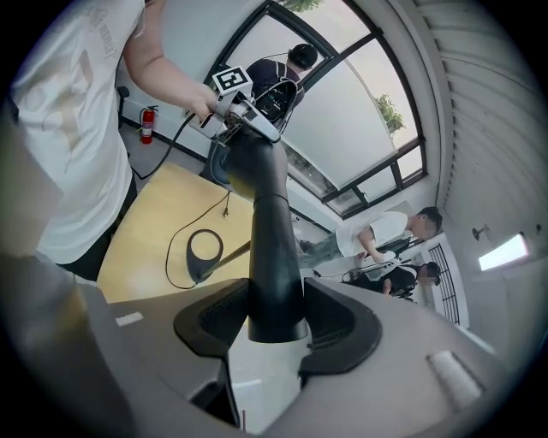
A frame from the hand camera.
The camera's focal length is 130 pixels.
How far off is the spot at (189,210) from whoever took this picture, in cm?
50.1 cm
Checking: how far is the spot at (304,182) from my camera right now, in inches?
89.1 in
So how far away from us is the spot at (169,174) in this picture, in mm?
494 mm
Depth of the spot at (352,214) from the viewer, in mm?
2772 mm
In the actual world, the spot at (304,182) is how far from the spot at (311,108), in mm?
1220 mm
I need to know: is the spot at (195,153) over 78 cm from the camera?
Yep
